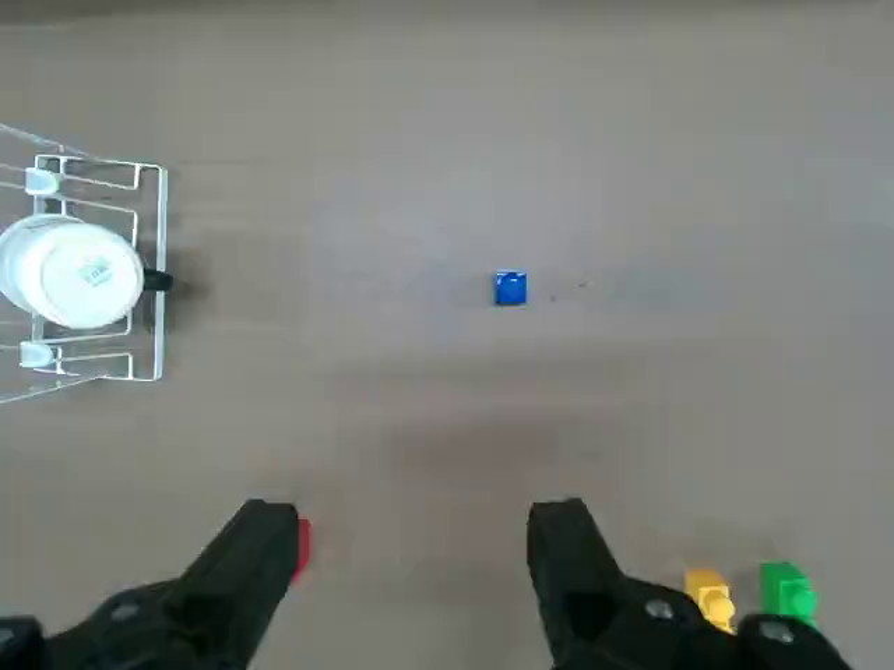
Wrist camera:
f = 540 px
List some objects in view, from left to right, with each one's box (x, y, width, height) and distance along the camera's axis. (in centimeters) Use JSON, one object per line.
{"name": "white wire dish rack", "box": [0, 124, 169, 279], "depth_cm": 56.5}
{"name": "white cup", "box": [0, 214, 147, 115], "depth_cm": 43.0}
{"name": "blue cube", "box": [493, 271, 34, 35], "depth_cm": 53.1}
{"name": "yellow toy block", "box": [684, 568, 52, 66], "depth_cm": 56.9}
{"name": "green toy block", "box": [760, 563, 57, 64], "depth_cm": 57.0}

